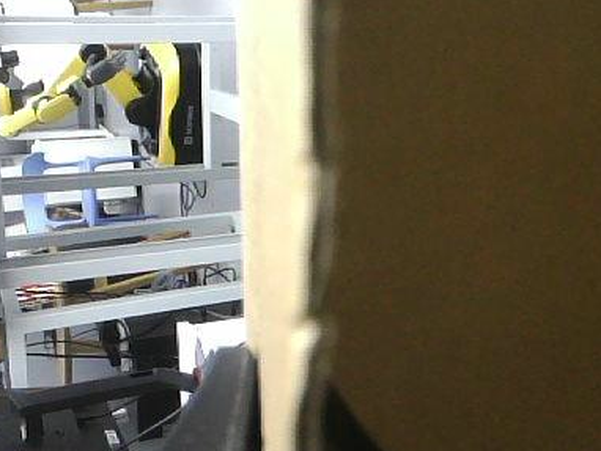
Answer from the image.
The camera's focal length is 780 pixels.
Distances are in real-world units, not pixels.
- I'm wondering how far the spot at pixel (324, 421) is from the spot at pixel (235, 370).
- 0.8 inches
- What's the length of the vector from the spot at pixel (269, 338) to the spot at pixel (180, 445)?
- 0.9 inches
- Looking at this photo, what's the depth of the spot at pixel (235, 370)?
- 4.2 inches
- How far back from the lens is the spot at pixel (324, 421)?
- 3.6 inches
